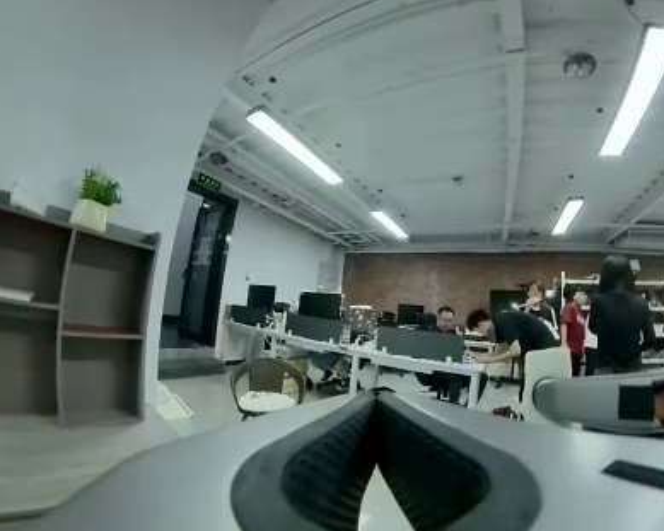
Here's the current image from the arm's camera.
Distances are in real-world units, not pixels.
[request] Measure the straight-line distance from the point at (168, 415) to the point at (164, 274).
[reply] Around 0.74 metres
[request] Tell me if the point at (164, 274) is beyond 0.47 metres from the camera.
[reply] Yep
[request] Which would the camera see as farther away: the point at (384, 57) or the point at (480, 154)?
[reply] The point at (480, 154)
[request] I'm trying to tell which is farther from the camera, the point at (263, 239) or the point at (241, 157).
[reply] The point at (263, 239)
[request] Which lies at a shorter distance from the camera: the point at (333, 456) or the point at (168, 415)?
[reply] The point at (333, 456)
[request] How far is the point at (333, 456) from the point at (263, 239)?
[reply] Around 4.49 metres
